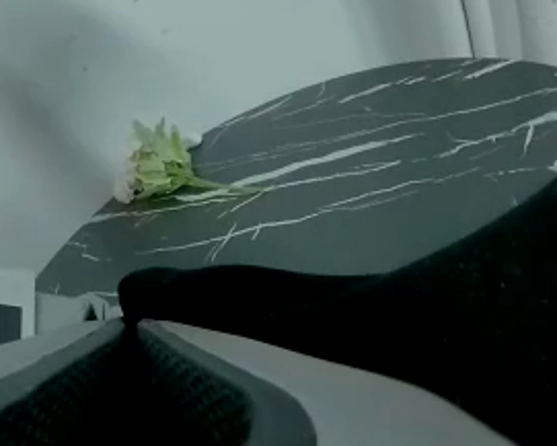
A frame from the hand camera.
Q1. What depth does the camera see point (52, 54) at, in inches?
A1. The depth is 14.3 in.

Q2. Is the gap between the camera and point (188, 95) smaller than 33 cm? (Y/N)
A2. N

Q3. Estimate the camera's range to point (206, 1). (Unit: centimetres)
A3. Looks like 51.5 cm.

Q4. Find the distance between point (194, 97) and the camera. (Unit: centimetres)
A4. Around 55.5 cm.

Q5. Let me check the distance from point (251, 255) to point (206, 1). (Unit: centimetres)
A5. ~51.4 cm

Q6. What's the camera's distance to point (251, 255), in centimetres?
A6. About 30.7 cm from the camera.

